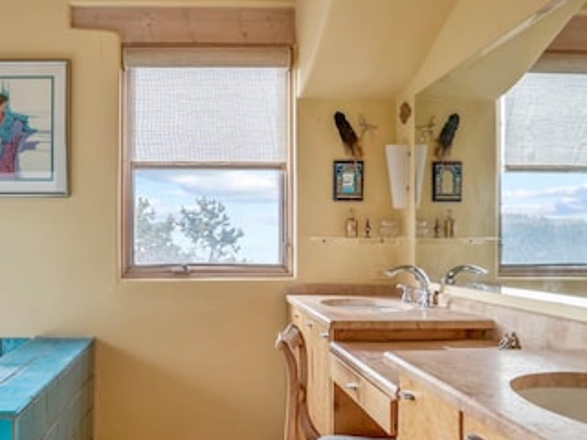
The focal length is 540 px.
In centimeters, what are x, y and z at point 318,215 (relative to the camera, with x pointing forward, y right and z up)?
(281, 11, 2)

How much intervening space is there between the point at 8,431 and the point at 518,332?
5.34ft

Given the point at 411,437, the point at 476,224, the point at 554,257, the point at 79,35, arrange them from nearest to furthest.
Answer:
the point at 411,437
the point at 554,257
the point at 476,224
the point at 79,35

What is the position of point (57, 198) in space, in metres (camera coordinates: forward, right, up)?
(2.59, -1.21, 0.11)

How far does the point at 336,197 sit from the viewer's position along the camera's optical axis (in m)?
2.83

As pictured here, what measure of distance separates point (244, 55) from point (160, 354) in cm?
159

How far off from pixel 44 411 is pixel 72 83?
1.66 m

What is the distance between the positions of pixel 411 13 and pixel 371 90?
53 cm

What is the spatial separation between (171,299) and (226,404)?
61 cm

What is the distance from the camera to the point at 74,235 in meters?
2.59

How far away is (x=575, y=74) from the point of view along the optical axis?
174cm

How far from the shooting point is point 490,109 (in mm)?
2154

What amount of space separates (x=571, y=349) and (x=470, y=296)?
59 cm

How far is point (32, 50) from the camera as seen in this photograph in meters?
2.60

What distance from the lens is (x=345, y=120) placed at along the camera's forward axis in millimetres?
2816

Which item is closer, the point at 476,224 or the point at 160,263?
the point at 476,224

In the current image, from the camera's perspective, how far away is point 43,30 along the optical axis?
261 centimetres

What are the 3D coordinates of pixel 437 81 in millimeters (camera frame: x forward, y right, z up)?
(2479, 596, 593)

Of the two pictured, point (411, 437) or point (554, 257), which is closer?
point (411, 437)

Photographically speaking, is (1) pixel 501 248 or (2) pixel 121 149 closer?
(1) pixel 501 248

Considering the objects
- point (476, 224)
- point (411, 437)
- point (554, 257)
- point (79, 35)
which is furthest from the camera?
point (79, 35)

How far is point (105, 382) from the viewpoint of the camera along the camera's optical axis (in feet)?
8.46

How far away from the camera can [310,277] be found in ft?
9.16
